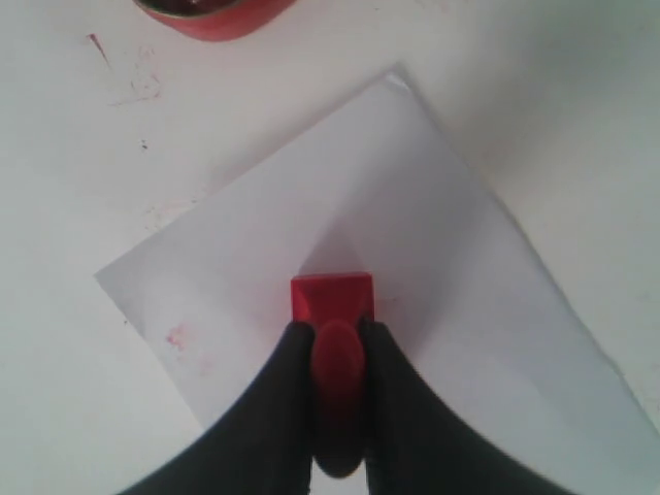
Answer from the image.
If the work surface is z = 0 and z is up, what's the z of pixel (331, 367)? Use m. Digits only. 0.058
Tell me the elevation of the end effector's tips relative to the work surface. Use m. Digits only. 0.037
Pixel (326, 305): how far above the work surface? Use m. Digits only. 0.038
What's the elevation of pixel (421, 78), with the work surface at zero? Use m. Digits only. 0.000
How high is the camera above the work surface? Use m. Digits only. 0.156
